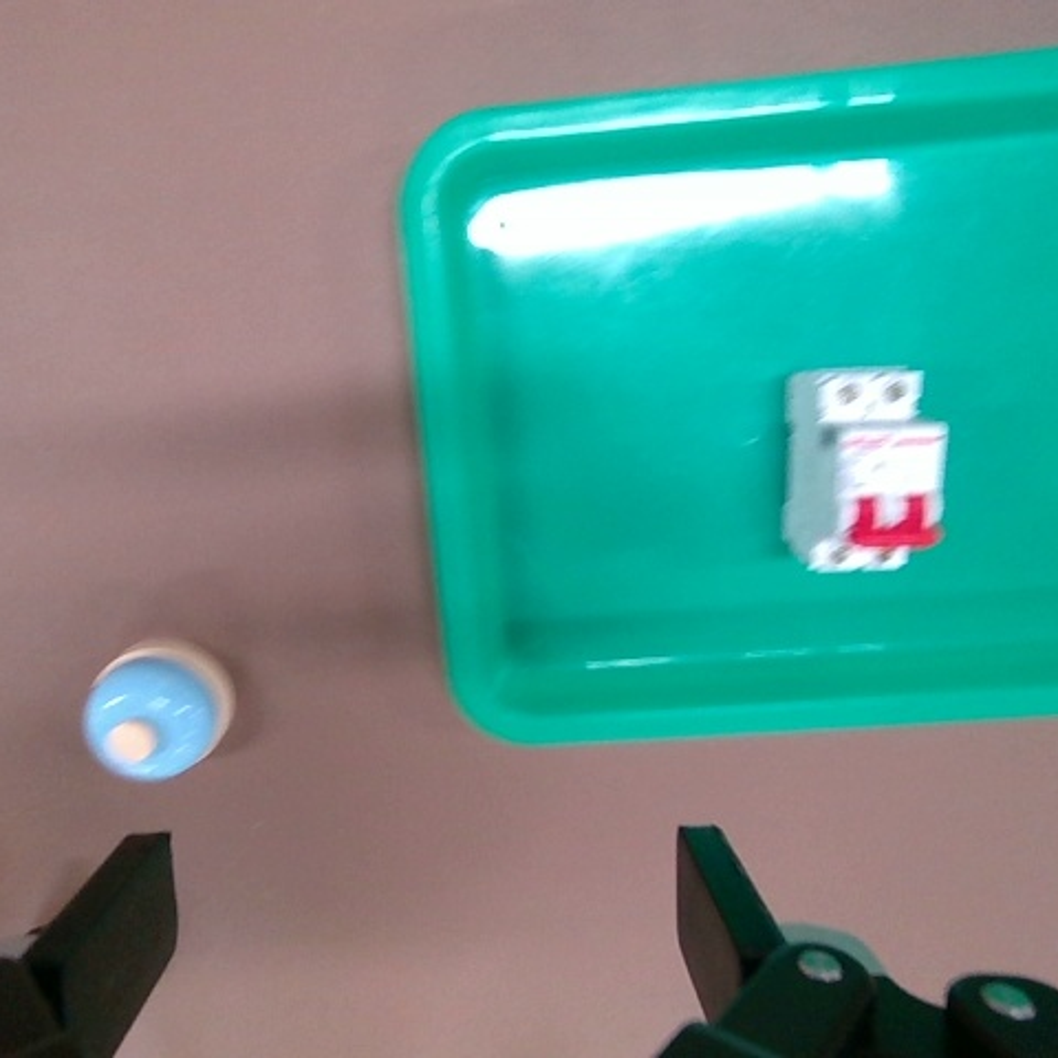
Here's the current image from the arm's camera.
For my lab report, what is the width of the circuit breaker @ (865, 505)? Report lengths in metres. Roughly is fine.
0.06m
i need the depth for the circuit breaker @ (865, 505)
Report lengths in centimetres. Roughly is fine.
31cm
